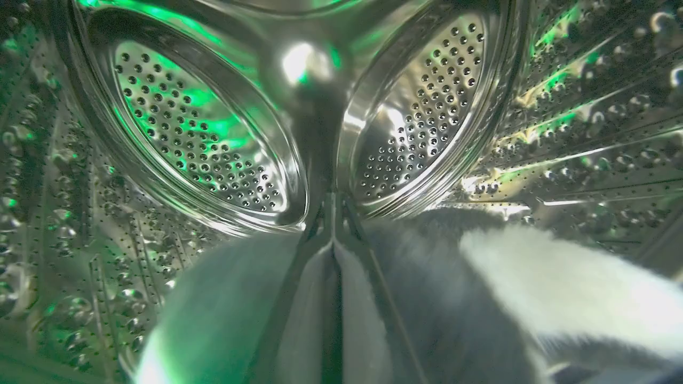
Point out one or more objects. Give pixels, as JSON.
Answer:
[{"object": "steel drum", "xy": [203, 138]}, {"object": "plush toy", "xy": [427, 304]}]

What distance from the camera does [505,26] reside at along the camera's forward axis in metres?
0.328
